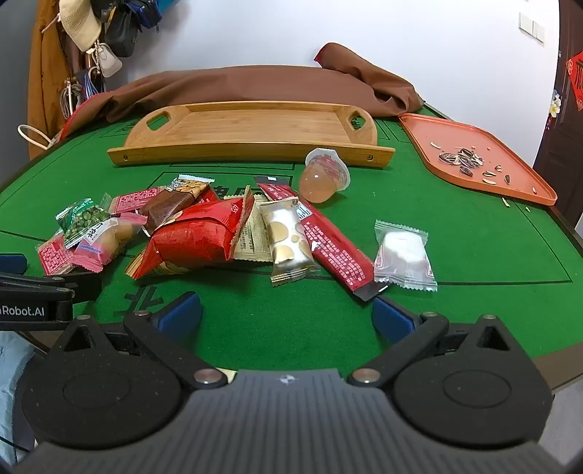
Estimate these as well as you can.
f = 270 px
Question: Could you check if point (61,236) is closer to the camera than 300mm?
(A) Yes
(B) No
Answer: A

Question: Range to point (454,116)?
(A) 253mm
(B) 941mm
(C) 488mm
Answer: B

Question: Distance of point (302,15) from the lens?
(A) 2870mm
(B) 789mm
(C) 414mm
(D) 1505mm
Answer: B

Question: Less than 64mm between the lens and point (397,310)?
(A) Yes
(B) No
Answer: B

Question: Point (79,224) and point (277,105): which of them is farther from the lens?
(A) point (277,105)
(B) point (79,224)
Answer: A

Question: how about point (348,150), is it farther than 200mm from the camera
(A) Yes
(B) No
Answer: A

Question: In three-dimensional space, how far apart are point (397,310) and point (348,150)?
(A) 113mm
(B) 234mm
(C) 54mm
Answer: B

